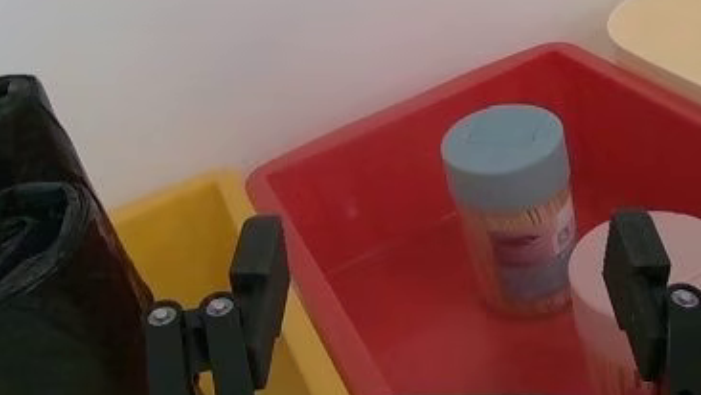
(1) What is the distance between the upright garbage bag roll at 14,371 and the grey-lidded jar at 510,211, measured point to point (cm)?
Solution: ~18.7 cm
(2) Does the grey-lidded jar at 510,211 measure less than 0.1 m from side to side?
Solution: yes
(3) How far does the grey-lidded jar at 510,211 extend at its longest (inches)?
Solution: ~3.5 in
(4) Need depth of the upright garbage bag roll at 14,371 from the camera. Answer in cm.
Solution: ~15.1 cm
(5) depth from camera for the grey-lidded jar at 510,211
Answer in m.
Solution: ~0.296 m
